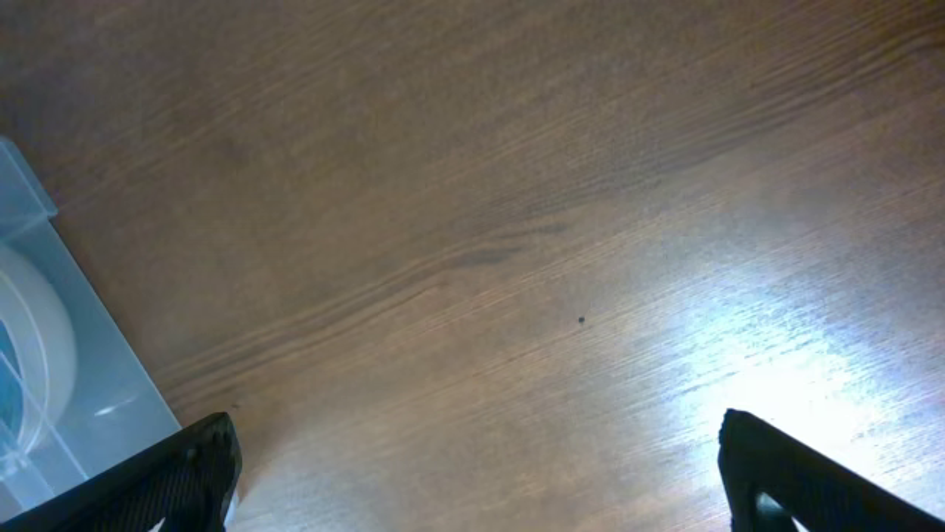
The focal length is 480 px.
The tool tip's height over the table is 0.26 m.
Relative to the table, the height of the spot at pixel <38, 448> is 0.07 m.
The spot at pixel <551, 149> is 0.00 m above the table.
